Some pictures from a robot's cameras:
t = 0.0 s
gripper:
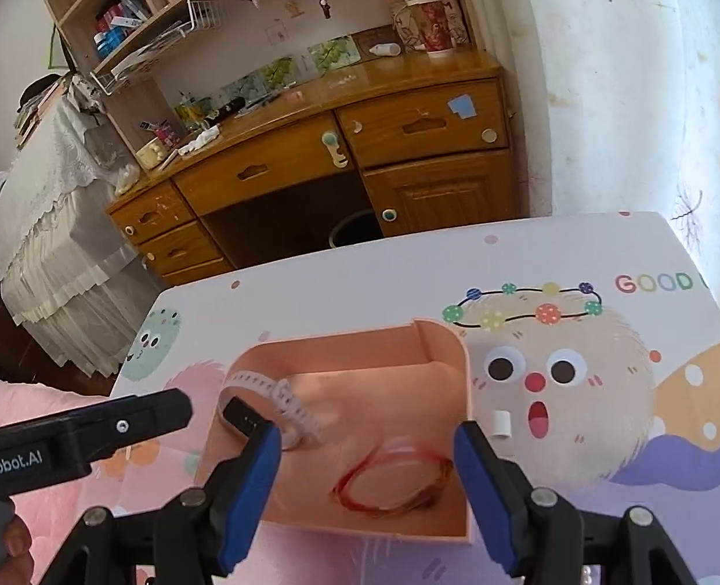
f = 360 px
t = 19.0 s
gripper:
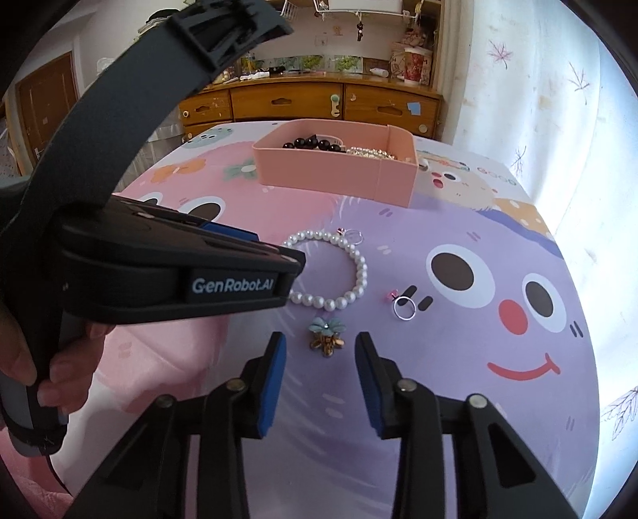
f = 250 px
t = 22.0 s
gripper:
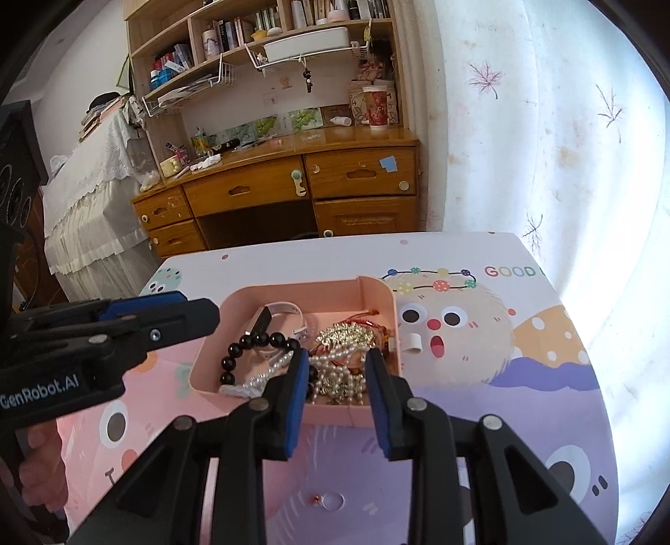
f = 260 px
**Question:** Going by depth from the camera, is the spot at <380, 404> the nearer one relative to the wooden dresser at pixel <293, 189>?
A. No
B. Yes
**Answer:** B.

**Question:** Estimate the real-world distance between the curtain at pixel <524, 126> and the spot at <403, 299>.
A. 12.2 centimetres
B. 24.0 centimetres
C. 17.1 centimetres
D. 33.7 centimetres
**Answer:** D.

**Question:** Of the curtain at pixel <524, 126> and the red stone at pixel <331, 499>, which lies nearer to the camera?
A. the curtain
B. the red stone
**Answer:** B.

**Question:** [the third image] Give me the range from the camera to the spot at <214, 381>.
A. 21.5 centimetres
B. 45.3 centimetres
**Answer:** A.

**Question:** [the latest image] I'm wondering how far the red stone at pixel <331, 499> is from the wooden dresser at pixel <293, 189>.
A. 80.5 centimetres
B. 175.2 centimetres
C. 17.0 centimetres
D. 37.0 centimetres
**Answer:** A.

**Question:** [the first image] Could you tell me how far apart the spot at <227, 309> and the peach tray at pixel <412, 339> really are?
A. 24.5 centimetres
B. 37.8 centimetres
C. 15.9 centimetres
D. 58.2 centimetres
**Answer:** A.

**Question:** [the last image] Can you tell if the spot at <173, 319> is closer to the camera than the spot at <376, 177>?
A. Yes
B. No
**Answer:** A.

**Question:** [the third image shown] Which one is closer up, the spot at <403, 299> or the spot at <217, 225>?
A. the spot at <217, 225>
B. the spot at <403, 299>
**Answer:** B.

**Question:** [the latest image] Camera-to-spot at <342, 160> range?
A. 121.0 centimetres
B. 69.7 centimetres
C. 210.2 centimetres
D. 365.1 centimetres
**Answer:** B.

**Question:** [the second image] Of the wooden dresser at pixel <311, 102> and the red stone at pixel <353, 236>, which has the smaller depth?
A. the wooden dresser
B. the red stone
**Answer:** B.

